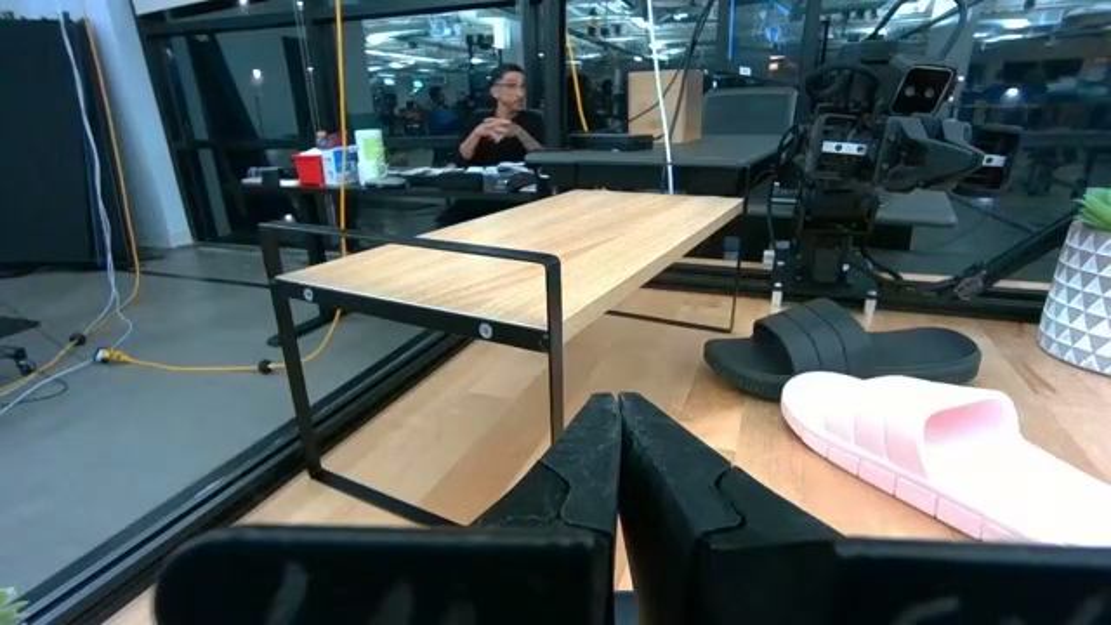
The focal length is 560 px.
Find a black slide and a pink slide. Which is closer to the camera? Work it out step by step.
Black slide: pixel (841, 348), depth ≈ 46.4 cm
Pink slide: pixel (948, 441), depth ≈ 34.9 cm
Compare the depths: 34.9 < 46.4
Closer to the camera: pink slide
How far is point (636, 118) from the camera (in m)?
1.217
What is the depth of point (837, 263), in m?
0.680
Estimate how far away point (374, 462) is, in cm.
40.5
